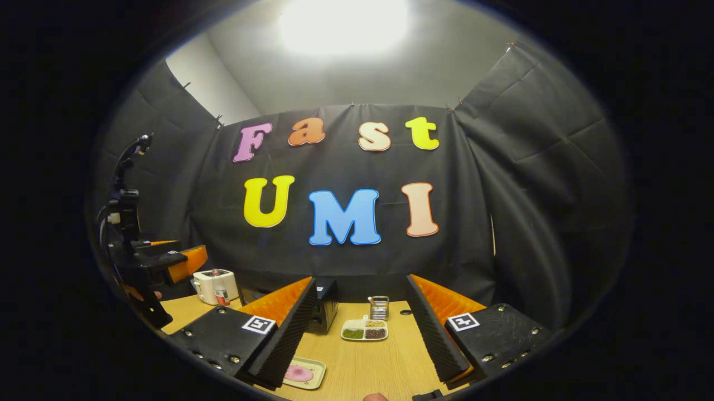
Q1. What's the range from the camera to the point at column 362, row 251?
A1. 81.3 cm

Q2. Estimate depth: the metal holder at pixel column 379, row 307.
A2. 58.1 cm

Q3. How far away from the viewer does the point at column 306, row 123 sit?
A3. 104.9 cm

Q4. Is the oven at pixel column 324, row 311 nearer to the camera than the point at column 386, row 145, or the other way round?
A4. The oven at pixel column 324, row 311

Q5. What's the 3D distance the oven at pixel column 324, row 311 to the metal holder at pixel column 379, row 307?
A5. 23.9 cm

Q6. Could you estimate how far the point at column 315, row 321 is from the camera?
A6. 43.2 cm

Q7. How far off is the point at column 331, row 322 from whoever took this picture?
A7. 51.4 cm

